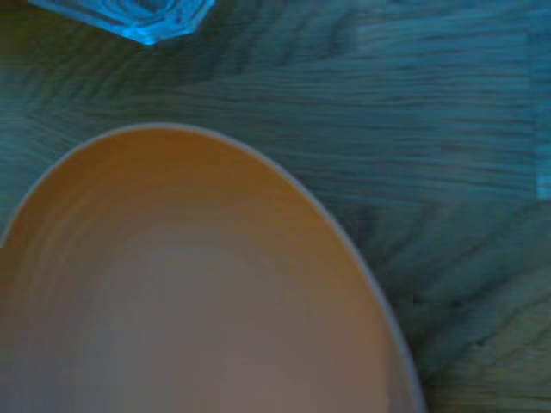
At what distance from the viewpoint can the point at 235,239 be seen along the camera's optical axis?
188mm

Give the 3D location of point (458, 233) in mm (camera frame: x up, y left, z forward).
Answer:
(-7, -52, 155)

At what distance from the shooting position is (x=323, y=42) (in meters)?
0.177

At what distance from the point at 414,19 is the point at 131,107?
119mm

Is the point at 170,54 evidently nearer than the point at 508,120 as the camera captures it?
No

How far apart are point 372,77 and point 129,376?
148 mm

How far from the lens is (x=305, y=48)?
180 millimetres

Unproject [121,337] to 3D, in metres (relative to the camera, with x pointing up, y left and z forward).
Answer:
(-0.052, 0.066, 0.211)

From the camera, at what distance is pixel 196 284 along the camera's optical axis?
0.197 meters

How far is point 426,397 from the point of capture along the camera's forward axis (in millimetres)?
158

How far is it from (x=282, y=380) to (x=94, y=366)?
0.086 metres

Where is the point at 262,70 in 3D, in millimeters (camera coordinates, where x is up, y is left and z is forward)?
(51, 8, 188)

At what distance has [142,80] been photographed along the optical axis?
21.5 cm

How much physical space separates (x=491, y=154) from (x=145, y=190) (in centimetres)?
12.5

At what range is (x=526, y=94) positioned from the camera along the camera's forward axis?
14.7 cm

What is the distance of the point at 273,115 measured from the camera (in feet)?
0.609

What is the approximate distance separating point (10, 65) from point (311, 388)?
0.213m

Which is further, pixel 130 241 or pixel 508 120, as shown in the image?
pixel 130 241

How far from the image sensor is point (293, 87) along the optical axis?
7.16 inches

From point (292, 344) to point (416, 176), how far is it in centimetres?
6.9
